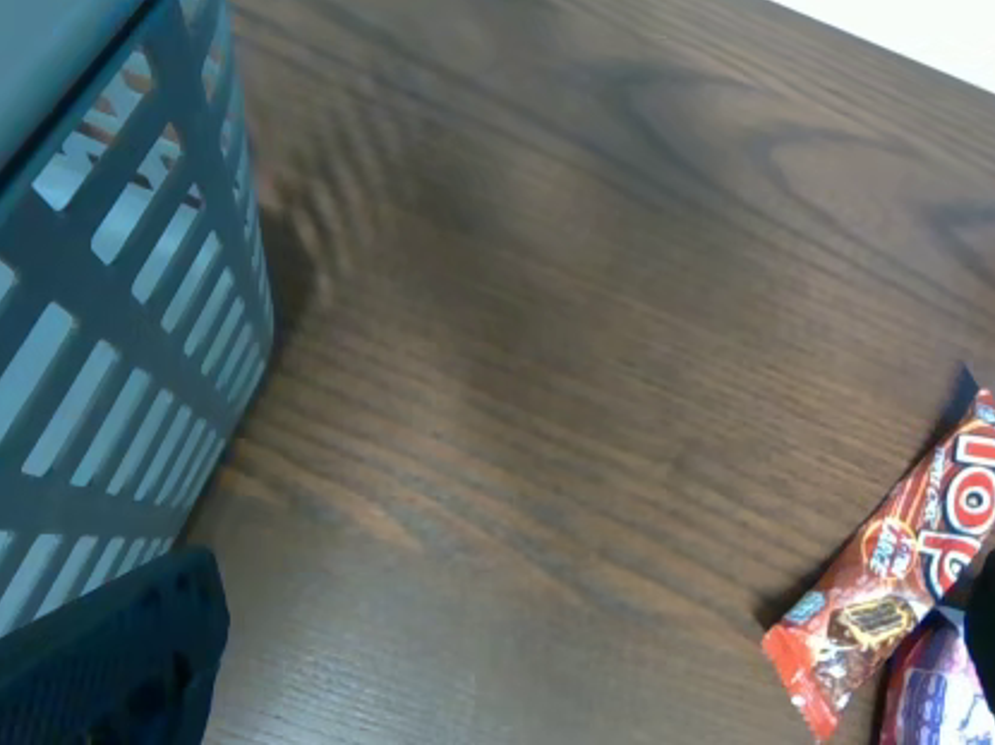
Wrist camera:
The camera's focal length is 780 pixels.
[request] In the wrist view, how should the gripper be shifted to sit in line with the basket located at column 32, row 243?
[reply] 3.6 inches to the left, 1.1 inches up
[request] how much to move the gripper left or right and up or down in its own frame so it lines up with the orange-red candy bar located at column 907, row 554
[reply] 5.5 inches to the right, 6.9 inches down
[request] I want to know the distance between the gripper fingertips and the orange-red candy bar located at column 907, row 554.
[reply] 11.6 inches
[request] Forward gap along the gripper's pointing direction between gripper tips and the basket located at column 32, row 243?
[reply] 1.9 inches
